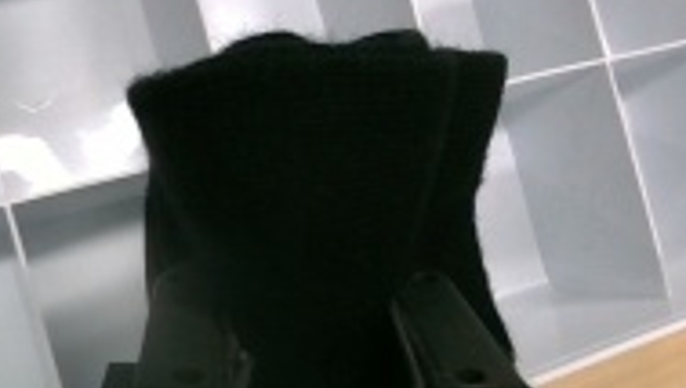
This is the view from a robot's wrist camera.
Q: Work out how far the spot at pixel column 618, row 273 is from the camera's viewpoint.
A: 27.3 centimeters
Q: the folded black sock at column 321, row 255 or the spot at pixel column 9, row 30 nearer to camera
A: The folded black sock at column 321, row 255
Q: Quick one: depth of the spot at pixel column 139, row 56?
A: 25.2 centimeters
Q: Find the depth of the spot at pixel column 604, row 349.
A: 21.6 centimeters
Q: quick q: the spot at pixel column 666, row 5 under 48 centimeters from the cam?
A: Yes
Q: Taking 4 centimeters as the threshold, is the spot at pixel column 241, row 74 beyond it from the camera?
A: Yes
